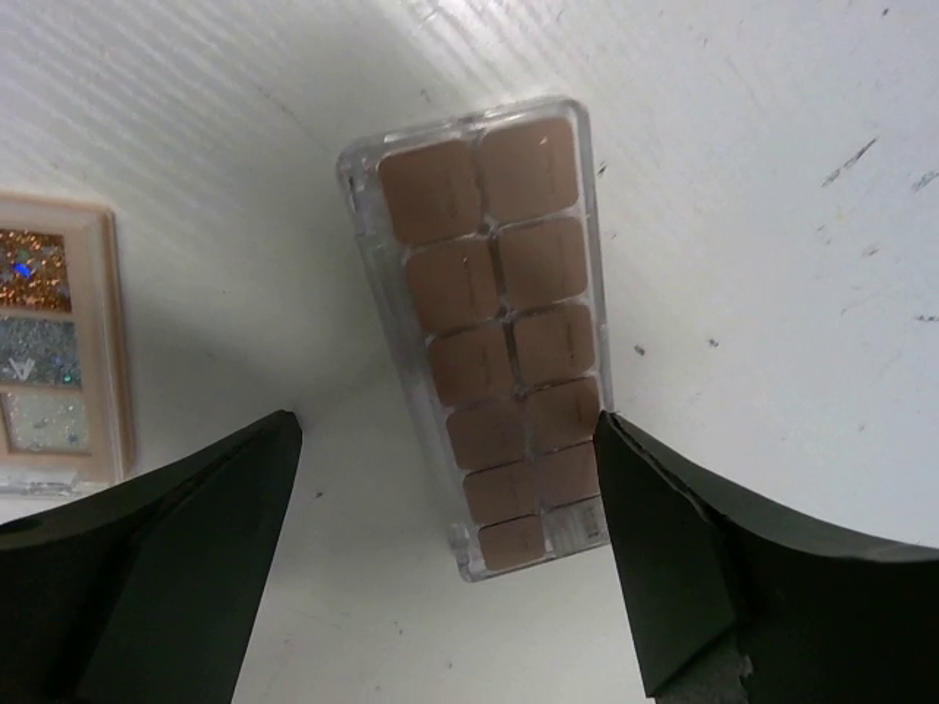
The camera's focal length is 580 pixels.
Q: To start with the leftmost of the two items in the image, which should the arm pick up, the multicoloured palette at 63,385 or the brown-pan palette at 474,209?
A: The multicoloured palette.
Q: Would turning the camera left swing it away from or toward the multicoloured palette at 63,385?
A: Toward.
